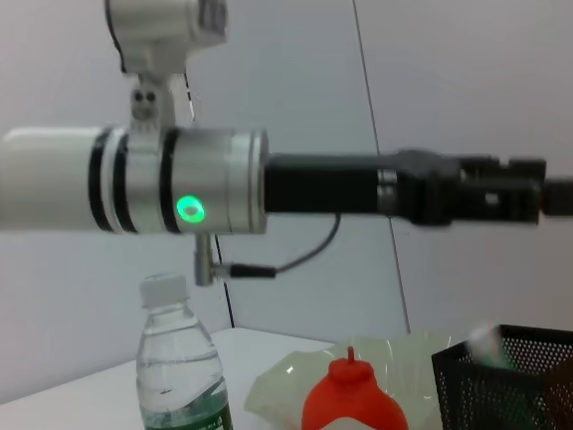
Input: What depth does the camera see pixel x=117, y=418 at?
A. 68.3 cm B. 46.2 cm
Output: A
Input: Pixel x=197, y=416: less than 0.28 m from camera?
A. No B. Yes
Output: A
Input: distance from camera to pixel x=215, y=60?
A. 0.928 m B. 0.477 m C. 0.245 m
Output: A
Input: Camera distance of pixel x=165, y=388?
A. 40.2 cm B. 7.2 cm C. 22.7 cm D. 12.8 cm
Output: A
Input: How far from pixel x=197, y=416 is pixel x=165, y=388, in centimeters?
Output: 2.8 cm
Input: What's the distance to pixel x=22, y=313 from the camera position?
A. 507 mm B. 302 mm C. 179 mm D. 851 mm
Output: D
